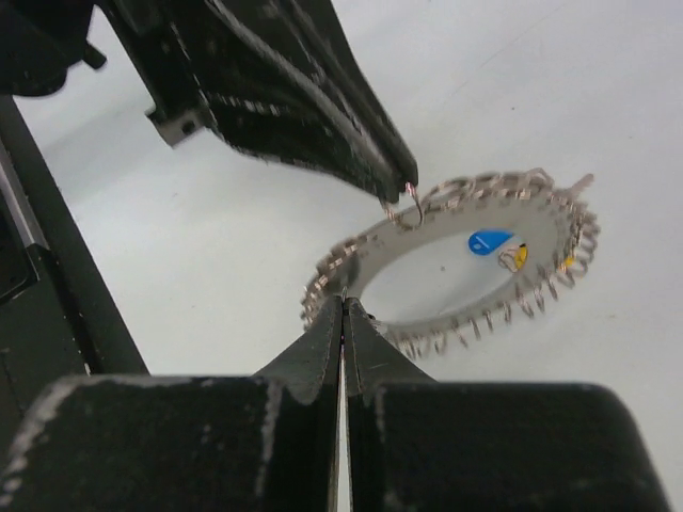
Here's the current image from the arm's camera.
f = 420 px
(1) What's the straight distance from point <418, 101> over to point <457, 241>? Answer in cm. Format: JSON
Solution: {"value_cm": 15.6}
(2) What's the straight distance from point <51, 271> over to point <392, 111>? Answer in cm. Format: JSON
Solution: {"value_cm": 36.3}
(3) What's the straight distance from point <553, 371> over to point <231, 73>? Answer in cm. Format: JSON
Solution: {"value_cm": 29.3}
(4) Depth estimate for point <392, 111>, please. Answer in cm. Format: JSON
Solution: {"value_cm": 41.5}
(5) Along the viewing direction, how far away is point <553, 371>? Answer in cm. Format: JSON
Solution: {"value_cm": 30.7}
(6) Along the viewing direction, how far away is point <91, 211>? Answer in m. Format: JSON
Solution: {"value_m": 0.412}
